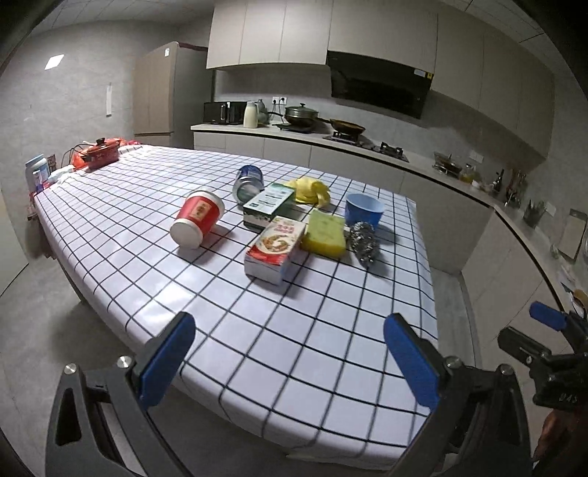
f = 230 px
Find the distance between the carton at (x=275, y=248) and the camera. Roughly is fine.
0.29 m
Judging from the image, how far is the clutter mid-worktop at (x=257, y=349) from the carton at (x=275, y=248)? Roughly is fine.
0.13 m
what depth is the point at (x=411, y=106) at
Roughly is fine.
1.45 m
